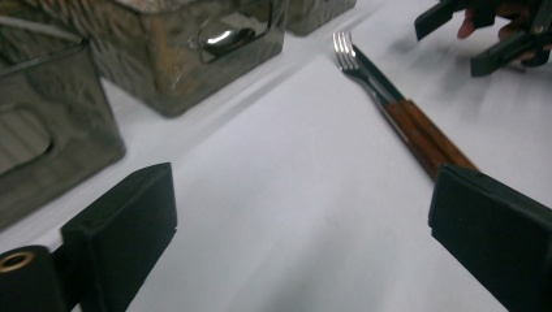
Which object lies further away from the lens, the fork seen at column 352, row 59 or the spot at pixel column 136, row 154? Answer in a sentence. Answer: The farther one is the fork seen at column 352, row 59.
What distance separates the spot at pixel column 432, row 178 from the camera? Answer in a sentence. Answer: It's 19.5 centimetres away.
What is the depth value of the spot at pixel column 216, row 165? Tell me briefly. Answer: Somewhere near 18.6 centimetres.
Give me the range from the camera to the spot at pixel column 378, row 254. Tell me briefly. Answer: Maybe 15.6 centimetres.
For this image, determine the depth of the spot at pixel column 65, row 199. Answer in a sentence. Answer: The depth is 15.8 centimetres.
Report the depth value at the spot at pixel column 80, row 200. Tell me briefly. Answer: About 15.8 centimetres from the camera.
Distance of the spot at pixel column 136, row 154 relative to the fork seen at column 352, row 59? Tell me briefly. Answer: About 22.8 centimetres apart.
